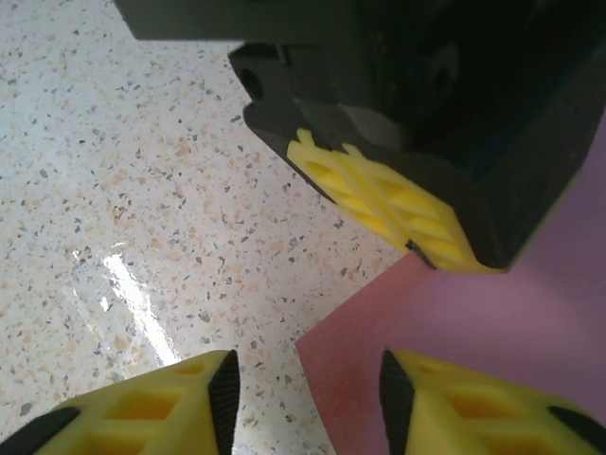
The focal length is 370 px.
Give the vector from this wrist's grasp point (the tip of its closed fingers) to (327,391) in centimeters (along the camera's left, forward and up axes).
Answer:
(-0.6, 3.1, -1.9)

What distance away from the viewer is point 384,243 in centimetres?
13.3

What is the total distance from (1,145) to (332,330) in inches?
6.21

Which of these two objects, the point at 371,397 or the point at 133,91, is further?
the point at 133,91

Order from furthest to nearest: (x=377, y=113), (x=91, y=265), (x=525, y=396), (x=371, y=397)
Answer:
(x=91, y=265)
(x=371, y=397)
(x=525, y=396)
(x=377, y=113)

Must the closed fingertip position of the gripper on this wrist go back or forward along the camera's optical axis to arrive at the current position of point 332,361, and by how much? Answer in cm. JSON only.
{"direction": "forward", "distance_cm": 3.3}

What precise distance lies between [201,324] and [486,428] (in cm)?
10.0

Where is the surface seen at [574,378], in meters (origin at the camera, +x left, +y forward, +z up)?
(-0.085, 0.115, -0.046)

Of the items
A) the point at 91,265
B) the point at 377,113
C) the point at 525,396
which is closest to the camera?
the point at 377,113

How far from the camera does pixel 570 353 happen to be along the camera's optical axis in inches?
4.59

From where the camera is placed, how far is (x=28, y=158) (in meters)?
0.153

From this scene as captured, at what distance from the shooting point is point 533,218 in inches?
2.61

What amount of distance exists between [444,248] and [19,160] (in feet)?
0.558

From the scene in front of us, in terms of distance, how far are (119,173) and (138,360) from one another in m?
0.073

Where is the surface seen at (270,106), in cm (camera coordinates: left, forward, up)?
(0.6, 7.0, 2.4)

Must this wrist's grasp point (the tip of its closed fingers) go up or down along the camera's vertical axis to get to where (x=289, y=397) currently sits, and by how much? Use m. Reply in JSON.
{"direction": "down", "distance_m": 0.022}

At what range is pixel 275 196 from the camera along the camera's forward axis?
0.460 ft

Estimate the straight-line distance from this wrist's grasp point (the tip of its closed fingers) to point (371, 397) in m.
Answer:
0.041

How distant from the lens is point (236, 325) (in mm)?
132

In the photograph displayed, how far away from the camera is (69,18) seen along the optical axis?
0.165m

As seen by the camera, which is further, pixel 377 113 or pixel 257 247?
pixel 257 247

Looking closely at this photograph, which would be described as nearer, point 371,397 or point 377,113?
point 377,113

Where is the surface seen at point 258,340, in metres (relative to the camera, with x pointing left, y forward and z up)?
(0.016, 0.131, -0.039)

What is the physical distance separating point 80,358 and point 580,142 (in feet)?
0.532

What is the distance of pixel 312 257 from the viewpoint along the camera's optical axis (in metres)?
0.134

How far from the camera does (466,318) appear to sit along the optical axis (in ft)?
0.399
